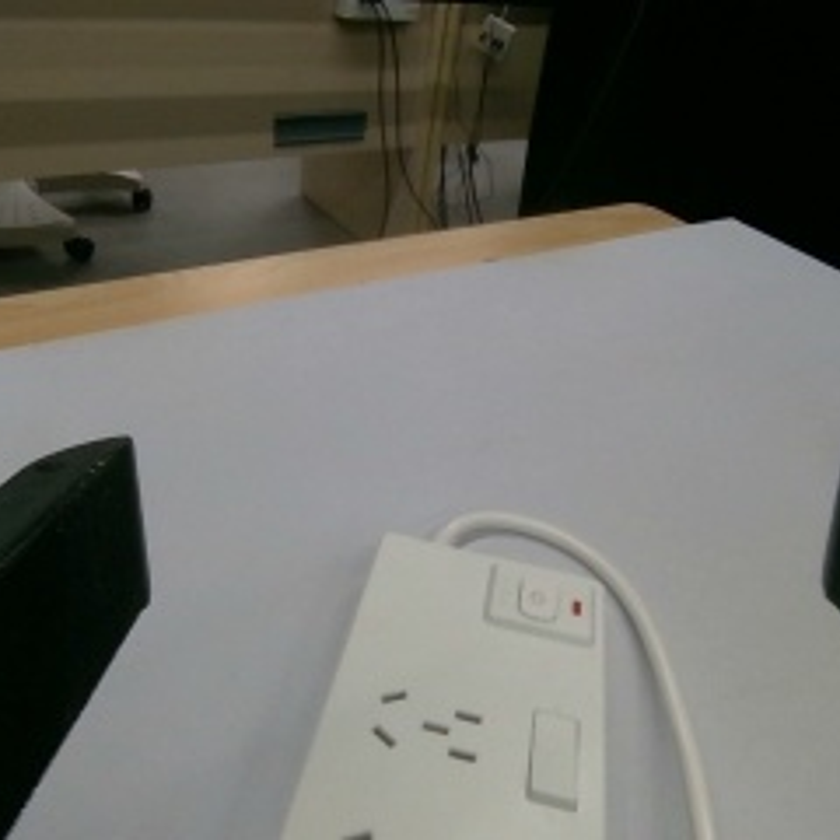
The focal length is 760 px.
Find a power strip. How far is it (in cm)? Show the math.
Pixel: (460, 740)
Endpoints: (334, 687), (603, 687)
Size in pixels = 603 - 334 = 269 px
Real size ≈ 8.7 cm
Distance = focal length * real size / size in pixels = 760 * 8.7 / 269 = 24.6 cm
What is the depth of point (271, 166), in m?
2.35
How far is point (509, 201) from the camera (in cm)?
194.4
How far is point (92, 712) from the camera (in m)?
0.24
